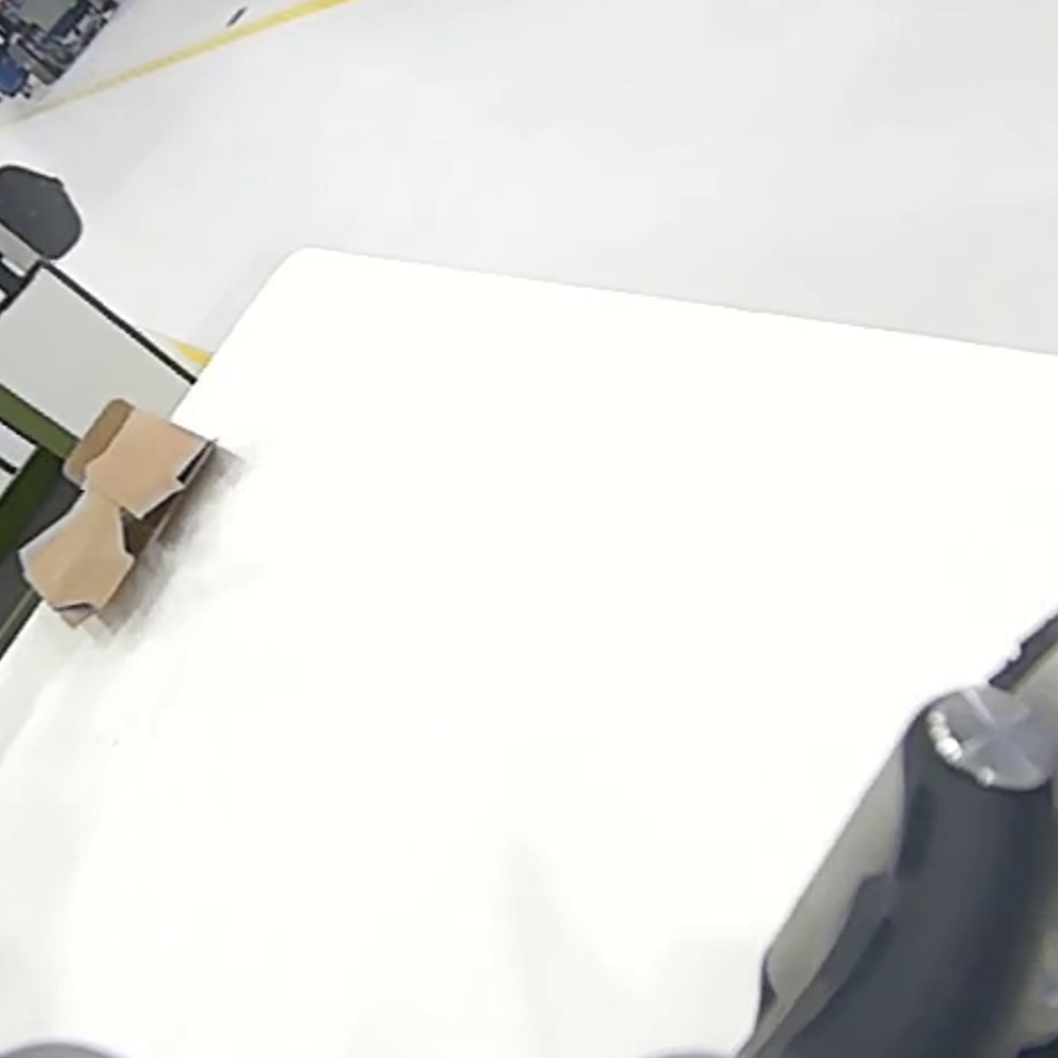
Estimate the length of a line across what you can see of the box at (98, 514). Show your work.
True size ~ 14.3 cm
Endpoints: (41, 598), (164, 420)
Size in the image = sqrt((164 - 41)**2 + (598 - 420)**2) = 216 px
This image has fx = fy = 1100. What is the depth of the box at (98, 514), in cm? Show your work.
Distance = focal length * true size / size in the image = 1100 * 14.3 / 216 = 72.8 cm
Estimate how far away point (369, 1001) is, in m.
0.40
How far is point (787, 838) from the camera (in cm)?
32.7
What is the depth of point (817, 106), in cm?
161.3
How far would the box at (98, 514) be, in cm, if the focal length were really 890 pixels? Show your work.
Distance = focal length * true size / size in the image = 890 * 14.3 / 216 = 58.9 cm
